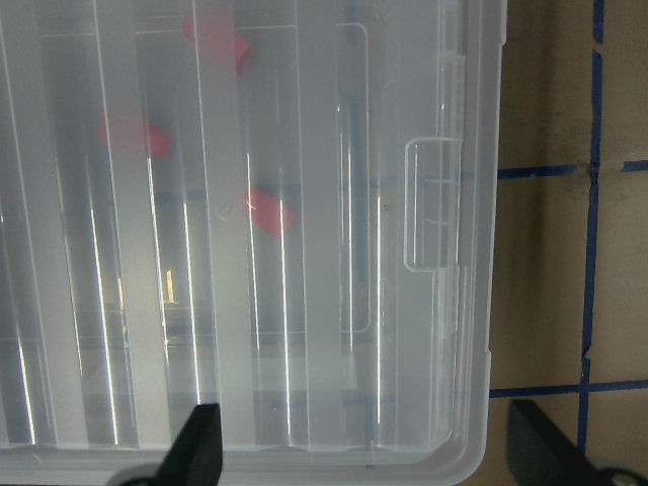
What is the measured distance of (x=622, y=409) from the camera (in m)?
0.518

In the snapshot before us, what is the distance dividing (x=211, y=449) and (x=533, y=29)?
1.532 ft

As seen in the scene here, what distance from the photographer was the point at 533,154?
1.537 ft

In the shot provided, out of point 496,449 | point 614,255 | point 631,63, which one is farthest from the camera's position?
point 496,449

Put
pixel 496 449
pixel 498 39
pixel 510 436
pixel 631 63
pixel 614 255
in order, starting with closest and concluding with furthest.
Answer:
pixel 510 436 < pixel 498 39 < pixel 631 63 < pixel 614 255 < pixel 496 449

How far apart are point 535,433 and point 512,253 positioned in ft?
1.276

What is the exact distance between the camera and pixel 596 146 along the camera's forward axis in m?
0.466

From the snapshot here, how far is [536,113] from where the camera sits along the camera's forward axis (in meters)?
0.461

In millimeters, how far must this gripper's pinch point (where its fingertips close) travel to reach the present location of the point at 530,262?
386

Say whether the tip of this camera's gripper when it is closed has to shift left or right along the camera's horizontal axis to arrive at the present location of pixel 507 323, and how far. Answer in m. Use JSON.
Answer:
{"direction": "right", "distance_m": 0.180}

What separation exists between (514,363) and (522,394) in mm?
37

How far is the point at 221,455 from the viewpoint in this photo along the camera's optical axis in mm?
147

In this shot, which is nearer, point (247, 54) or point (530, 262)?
point (247, 54)

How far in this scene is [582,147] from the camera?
46.7 cm

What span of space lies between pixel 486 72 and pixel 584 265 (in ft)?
0.976

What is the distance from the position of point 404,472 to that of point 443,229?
6.99 inches

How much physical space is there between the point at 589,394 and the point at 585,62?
0.351 metres

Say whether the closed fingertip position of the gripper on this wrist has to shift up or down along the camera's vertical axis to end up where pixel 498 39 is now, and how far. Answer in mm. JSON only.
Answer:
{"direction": "up", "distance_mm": 180}

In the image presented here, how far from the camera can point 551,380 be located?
513 mm

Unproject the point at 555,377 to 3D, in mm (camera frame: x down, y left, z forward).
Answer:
(151, -247, 512)

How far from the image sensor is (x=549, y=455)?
117 mm

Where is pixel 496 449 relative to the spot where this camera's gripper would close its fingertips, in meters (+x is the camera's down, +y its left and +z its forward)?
(0.177, -0.178, 0.370)

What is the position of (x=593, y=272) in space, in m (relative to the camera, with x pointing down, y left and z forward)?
(0.035, -0.277, 0.490)

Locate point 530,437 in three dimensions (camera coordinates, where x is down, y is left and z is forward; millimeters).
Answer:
(54, -55, 128)

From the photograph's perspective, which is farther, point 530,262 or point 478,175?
point 530,262

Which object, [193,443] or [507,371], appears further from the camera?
[507,371]

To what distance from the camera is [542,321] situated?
501mm
